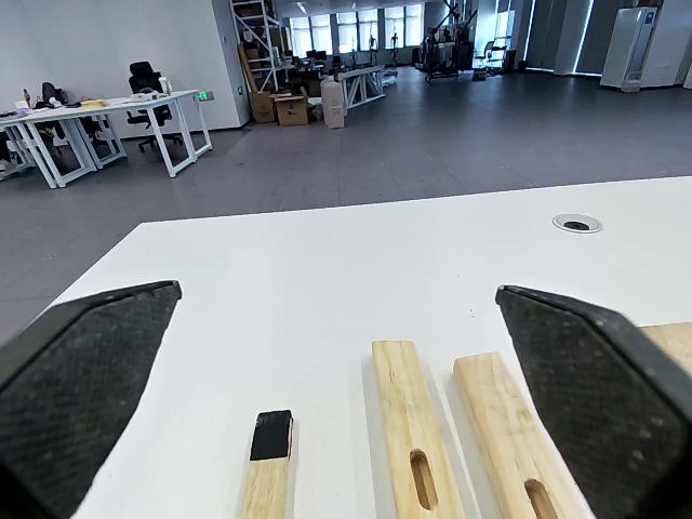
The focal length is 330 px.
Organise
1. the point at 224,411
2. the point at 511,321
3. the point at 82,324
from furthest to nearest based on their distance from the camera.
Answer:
the point at 224,411 > the point at 511,321 > the point at 82,324

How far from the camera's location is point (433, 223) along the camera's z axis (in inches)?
20.15

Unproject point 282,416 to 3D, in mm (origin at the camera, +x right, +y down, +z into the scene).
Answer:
(-46, 103, 242)

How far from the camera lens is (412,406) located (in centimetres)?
23.1

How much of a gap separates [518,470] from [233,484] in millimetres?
178

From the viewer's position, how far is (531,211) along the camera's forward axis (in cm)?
51.1

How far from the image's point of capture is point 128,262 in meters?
0.500

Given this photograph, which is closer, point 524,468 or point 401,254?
point 524,468

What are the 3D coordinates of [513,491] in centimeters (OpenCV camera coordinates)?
(9.2, 11.8, 17.9)

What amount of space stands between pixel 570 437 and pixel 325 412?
213 mm

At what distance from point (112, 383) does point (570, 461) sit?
9.9cm

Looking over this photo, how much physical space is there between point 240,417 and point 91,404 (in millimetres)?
221

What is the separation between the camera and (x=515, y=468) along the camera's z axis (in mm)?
188

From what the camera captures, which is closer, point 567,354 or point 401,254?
point 567,354

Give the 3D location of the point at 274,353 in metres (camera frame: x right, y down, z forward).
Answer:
(-0.070, 0.075, 0.321)

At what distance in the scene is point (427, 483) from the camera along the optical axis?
0.638 ft

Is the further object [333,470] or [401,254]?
[401,254]

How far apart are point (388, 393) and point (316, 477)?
7.3cm

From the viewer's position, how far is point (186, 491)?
21.6 cm

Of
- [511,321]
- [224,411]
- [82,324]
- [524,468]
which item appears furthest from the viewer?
[224,411]

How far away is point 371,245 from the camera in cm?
47.3

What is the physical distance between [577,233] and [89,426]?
0.541m

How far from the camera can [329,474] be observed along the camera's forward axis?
0.218 m
